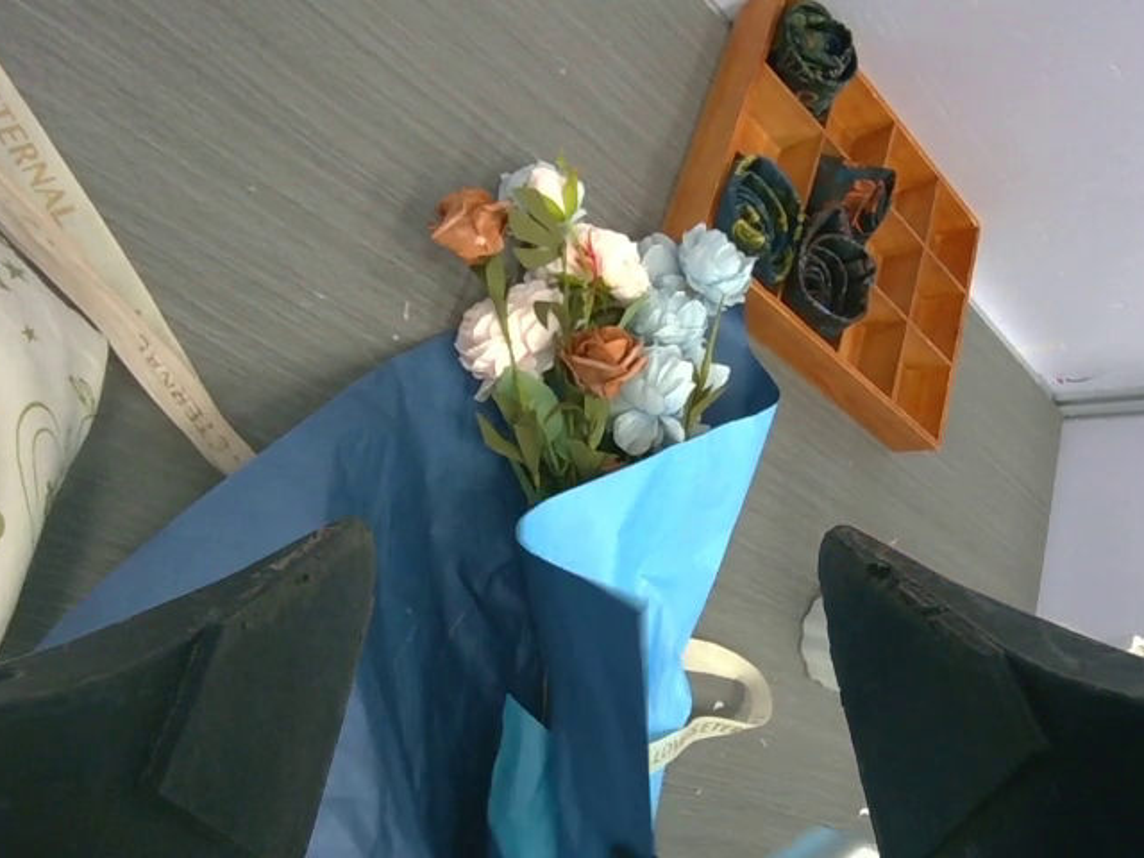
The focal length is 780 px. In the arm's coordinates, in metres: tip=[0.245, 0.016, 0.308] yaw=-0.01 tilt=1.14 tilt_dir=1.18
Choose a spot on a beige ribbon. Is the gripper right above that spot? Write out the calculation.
Beige ribbon: pixel (24, 188)
Going straight down, the gripper lands at: (239, 529)
Error right in the image ≈ -0.090 m
Error up in the image ≈ 0.146 m
Image right, in the arm's axes = (cos(yaw), sin(yaw)) = (cos(-0.01), sin(-0.01)) = (1.000, -0.010)
Image up, in the arm's axes = (-sin(yaw), cos(yaw)) = (0.010, 1.000)
Move = error right × image right + error up × image up = -0.090 × (1.000, -0.010) + 0.146 × (0.010, 1.000) = (-0.089, 0.147) m
Target = tip + move = (0.245, 0.016) + (-0.089, 0.147) = (0.156, 0.163) m
Length of the move = √((-0.089)² + 0.147²) = 0.172 m
Lined up (within 0.02 m)? 0.172 ≥ 0.02, so no
